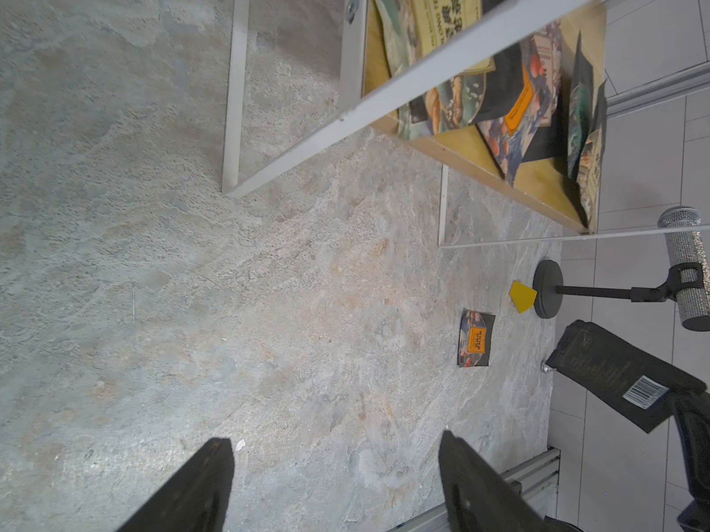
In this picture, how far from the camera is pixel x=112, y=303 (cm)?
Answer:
18.5
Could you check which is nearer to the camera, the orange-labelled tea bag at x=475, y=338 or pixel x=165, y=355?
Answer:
pixel x=165, y=355
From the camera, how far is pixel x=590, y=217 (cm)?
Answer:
26.9
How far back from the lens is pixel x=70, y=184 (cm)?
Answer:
17.4
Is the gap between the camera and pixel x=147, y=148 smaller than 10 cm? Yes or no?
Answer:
no
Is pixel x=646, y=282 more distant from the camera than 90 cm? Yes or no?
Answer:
no
